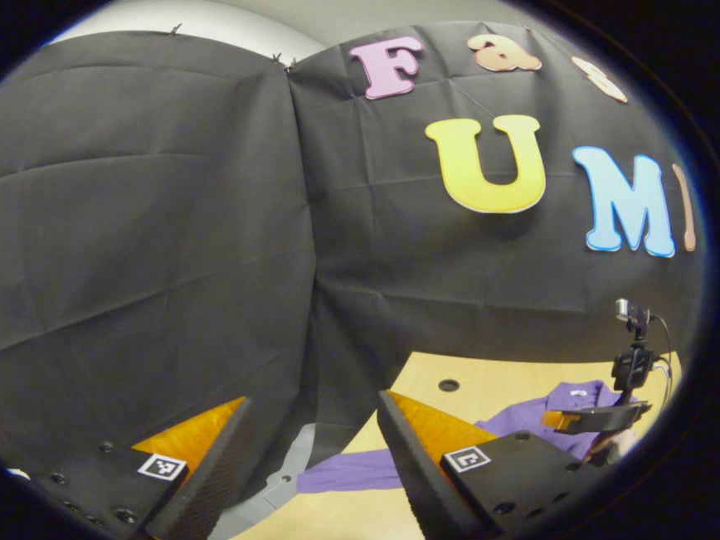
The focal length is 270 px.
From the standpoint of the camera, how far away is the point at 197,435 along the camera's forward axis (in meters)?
0.079

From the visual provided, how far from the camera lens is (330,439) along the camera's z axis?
1072 millimetres

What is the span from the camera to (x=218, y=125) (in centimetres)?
67.9

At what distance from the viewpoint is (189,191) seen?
0.616 meters

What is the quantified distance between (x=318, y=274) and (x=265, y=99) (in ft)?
3.031

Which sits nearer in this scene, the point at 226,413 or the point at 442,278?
the point at 226,413

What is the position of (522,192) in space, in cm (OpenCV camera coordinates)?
(51.4, -26.6, 67.8)

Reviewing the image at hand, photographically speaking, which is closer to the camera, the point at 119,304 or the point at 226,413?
the point at 226,413

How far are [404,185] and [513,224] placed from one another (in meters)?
0.397

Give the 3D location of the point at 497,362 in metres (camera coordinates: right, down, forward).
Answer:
(0.484, 0.343, 0.767)

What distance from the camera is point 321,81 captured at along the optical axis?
94.2 centimetres

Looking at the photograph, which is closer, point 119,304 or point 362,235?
point 119,304

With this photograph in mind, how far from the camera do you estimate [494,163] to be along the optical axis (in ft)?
2.330

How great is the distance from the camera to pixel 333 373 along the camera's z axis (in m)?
1.117

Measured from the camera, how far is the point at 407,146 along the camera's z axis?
843 mm

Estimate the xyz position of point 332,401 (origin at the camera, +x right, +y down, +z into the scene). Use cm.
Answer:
(-10.9, 72.3, 114.3)

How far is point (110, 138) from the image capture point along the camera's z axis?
1.198ft

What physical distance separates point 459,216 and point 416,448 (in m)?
0.826

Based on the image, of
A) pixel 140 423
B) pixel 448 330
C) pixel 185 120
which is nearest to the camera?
pixel 140 423

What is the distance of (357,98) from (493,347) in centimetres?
118.6

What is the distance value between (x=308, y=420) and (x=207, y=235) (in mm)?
1062

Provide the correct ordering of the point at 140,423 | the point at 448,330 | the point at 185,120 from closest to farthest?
the point at 140,423, the point at 185,120, the point at 448,330

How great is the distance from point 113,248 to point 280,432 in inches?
40.40
